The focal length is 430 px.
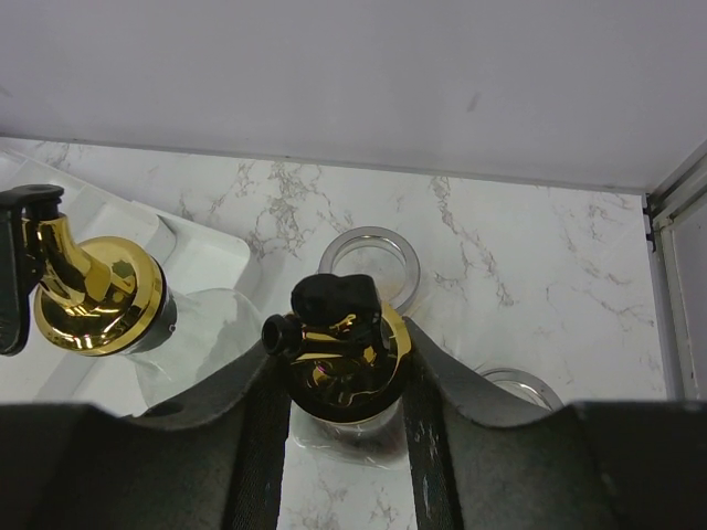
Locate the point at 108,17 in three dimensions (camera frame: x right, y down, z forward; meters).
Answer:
(-0.199, -0.204, 0.349)

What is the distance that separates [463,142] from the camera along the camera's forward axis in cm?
41.8

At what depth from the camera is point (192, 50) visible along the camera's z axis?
367 millimetres

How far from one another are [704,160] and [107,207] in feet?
1.870

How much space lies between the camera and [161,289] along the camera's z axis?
0.128 metres

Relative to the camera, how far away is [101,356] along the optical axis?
0.121m

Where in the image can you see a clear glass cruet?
[341, 354]

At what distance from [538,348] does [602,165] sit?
0.195 meters

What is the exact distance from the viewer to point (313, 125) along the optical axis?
429 mm

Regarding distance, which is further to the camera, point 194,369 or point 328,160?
point 328,160

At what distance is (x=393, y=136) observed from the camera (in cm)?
42.5

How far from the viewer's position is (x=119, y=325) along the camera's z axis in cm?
11.9

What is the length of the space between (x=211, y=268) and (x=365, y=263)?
0.175m

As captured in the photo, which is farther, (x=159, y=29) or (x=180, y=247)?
(x=180, y=247)

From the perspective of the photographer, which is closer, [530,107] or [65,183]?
[530,107]

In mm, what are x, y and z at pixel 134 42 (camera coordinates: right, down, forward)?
(-188, -193, 369)

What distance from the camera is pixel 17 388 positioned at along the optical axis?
373 mm

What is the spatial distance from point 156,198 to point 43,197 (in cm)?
38.6
